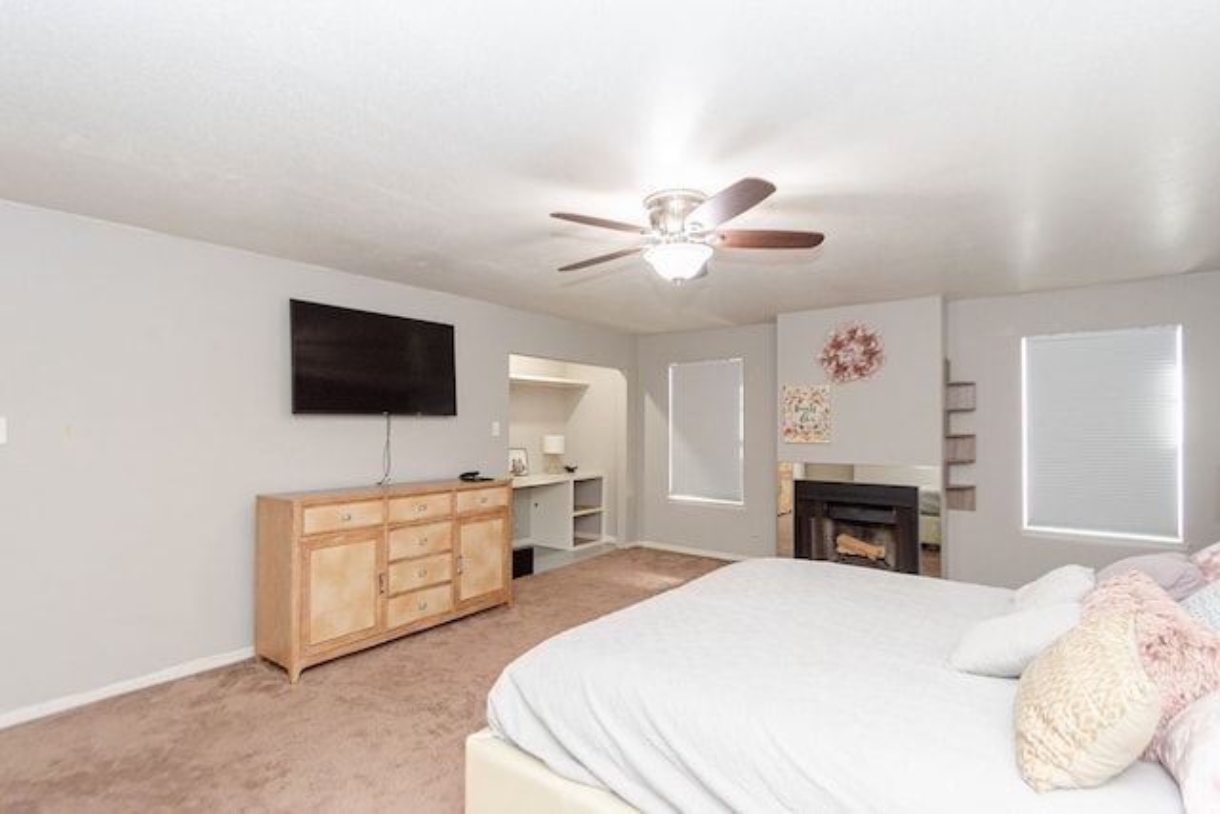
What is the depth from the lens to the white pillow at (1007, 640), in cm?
174.7
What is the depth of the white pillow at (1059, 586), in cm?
219.9
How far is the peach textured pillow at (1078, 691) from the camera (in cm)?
123.4
